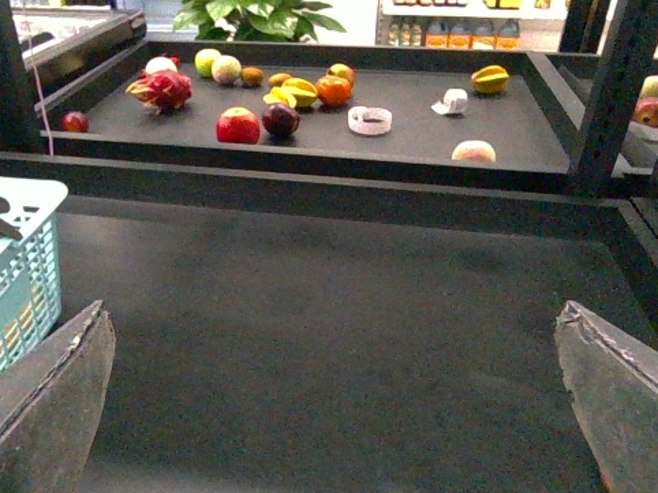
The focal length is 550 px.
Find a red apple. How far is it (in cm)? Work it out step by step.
Position in the image: (236, 124)
Endpoints: (217, 123), (258, 126)
Size in the image = √((258 − 217)² + (126 − 123)²) = 41 px
Actual size ≈ 8.4 cm
Depth = focal length × actual size / size in the image = 550 × 8.4 / 41 = 112.7 cm
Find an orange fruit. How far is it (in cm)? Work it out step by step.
Position in the image: (333, 89)
Endpoints: (317, 90), (351, 90)
Size in the image = 351 − 317 = 34 px
Actual size ≈ 8.3 cm
Depth = focal length × actual size / size in the image = 550 × 8.3 / 34 = 134.3 cm
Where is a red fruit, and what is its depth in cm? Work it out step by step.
Position in the image: (163, 90)
Endpoints: (133, 94), (190, 87)
Size in the image = √((190 − 133)² + (94 − 87)²) = 57 px
Actual size ≈ 14.0 cm
Depth = focal length × actual size / size in the image = 550 × 14.0 / 57 = 135.1 cm
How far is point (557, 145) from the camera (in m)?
1.122
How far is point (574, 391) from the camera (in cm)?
9.3
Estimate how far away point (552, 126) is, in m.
1.191
